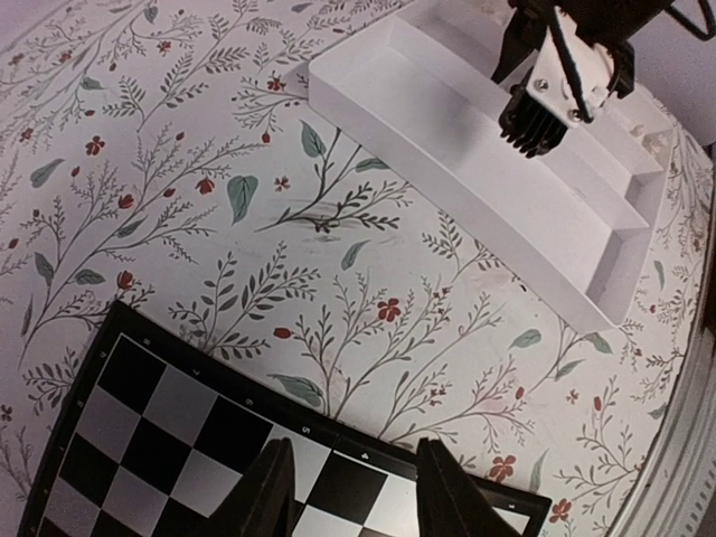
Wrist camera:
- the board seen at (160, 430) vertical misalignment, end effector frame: 61 millimetres down.
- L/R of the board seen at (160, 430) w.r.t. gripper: Left.
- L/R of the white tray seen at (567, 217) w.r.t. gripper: Right.
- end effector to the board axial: 50 millimetres.
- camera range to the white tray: 259 millimetres.
